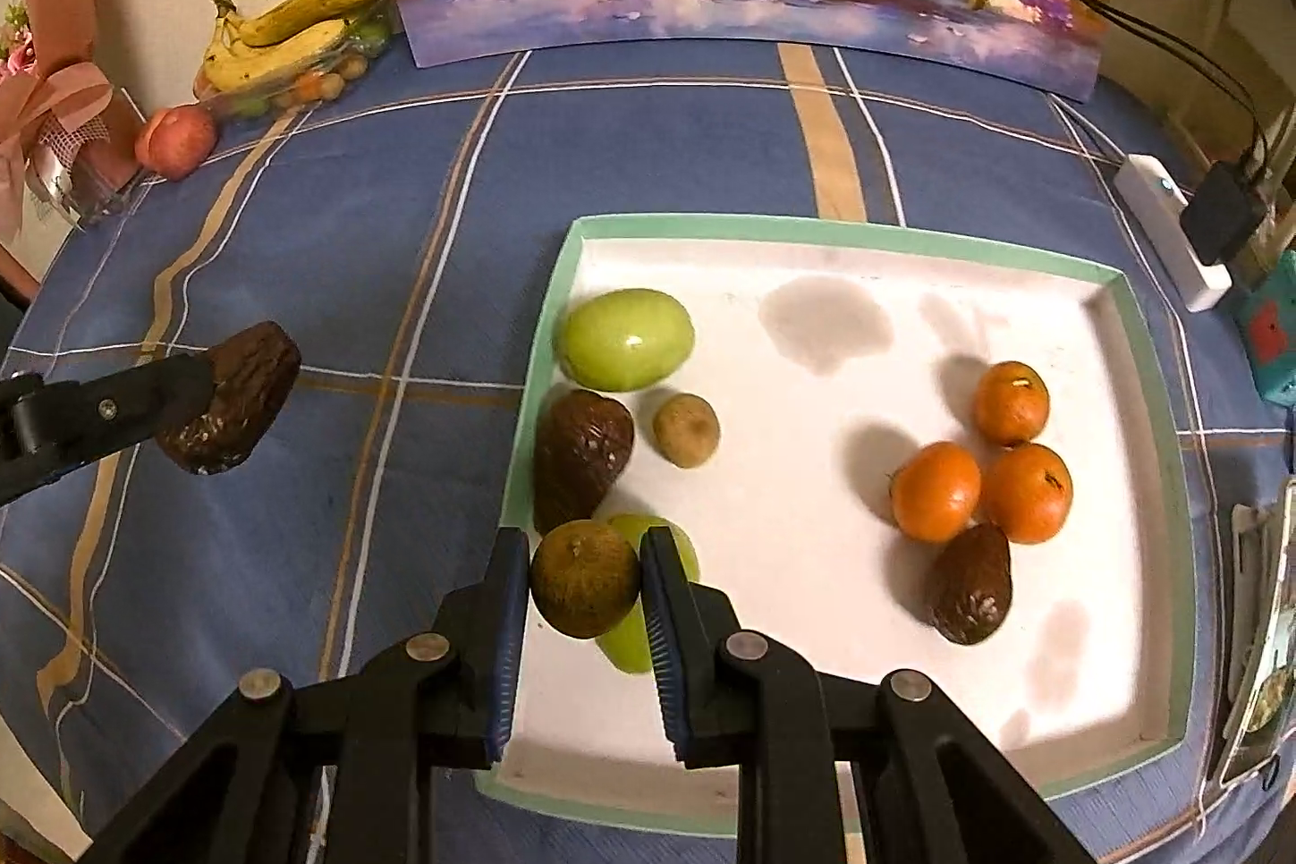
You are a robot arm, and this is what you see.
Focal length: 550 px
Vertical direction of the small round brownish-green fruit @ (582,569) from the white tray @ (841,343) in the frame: down
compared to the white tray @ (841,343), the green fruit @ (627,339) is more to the left in this shot.
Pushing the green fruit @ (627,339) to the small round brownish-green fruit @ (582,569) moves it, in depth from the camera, closer
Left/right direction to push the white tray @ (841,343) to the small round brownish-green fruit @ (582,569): left.
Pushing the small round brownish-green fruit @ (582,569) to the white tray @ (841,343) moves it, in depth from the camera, farther
